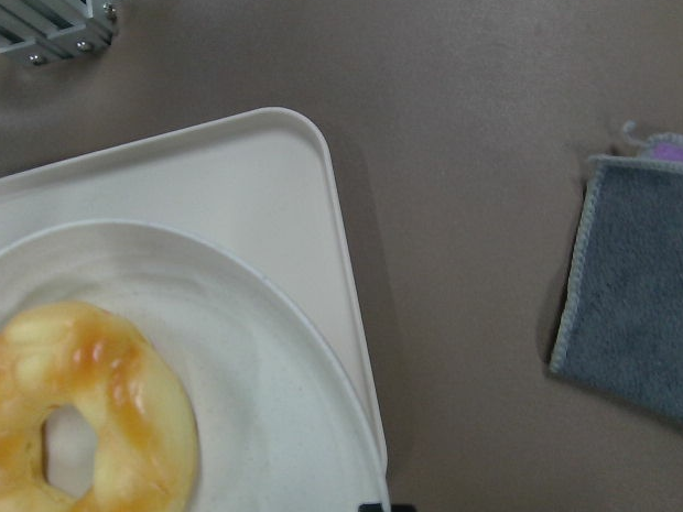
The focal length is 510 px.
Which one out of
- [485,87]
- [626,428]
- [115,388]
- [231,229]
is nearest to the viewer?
[115,388]

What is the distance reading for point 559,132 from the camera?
0.890 feet

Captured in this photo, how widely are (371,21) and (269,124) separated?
0.279ft

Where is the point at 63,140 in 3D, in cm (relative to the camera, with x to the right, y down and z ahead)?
(-18.2, -7.6, 33.2)

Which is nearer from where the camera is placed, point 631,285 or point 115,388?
point 115,388

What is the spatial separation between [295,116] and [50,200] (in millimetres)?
172

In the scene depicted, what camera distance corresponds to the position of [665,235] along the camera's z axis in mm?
252

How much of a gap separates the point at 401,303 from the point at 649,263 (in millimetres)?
125

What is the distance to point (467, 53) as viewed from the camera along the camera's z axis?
0.284 metres

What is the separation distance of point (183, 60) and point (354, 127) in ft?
0.393

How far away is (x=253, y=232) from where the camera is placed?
29.8 centimetres

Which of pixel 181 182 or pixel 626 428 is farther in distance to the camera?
pixel 181 182

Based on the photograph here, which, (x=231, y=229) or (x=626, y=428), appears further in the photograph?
(x=231, y=229)

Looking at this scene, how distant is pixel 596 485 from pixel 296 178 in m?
0.225

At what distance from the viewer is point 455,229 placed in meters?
0.278

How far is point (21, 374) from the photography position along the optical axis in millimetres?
212

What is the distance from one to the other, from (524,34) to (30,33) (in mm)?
294

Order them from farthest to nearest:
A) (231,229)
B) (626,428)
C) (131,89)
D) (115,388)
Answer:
1. (131,89)
2. (231,229)
3. (626,428)
4. (115,388)

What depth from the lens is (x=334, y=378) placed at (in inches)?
8.21

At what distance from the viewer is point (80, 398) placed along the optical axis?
0.213 m

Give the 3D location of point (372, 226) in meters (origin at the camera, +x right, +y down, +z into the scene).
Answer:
(0.018, -0.017, 0.287)

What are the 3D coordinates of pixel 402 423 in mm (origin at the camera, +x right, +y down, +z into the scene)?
(33, 91, 275)

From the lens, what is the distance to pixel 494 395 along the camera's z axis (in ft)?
0.876
